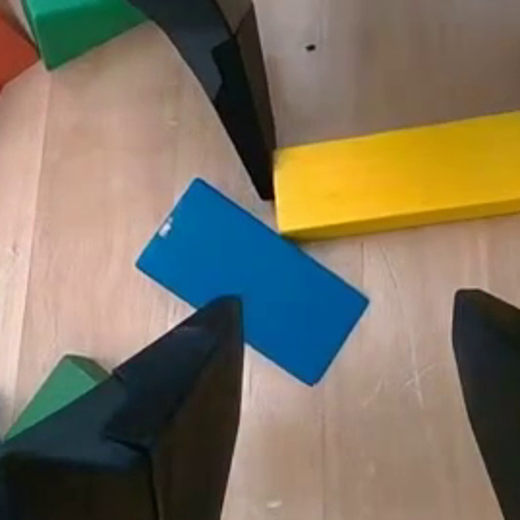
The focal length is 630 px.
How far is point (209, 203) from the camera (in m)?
0.172
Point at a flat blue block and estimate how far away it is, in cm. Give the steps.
Position in the image: (254, 279)
Edge pixels: (164, 220), (343, 343)
Size in pixels = sqrt((343 - 164)^2 + (343 - 220)^2) = 217 px
Real size: about 6.0 cm
Distance from the camera = focal length * real size / size in pixels = 630 * 6.0 / 217 = 17.4 cm
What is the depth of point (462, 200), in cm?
16.7
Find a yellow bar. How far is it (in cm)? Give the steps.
Position in the image: (302, 188)
Edge pixels: (405, 127), (420, 225)
Size in pixels = sqrt((420 - 405)^2 + (225 - 127)^2) = 99 px
Real size: about 2.7 cm
Distance from the camera = focal length * real size / size in pixels = 630 * 2.7 / 99 = 17.2 cm
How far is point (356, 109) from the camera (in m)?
0.195
